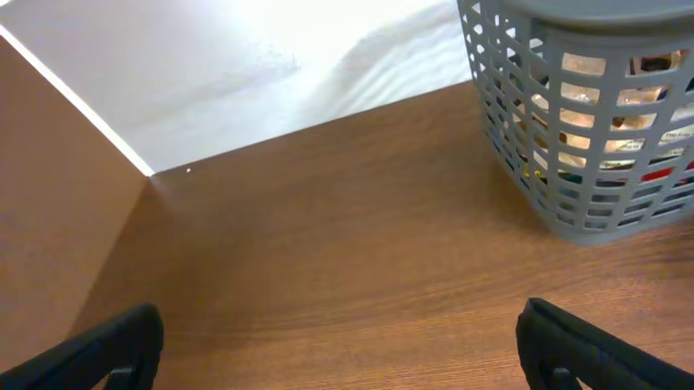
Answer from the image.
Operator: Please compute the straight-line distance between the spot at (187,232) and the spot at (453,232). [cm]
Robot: approximately 44.3 cm
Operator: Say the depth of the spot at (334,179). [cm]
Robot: approximately 57.8 cm
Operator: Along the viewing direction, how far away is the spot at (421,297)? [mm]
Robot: approximately 398 mm
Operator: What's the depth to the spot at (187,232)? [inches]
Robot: approximately 23.9 in
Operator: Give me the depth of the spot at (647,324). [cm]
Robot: approximately 31.5 cm
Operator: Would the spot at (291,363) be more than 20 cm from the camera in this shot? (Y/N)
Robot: Y
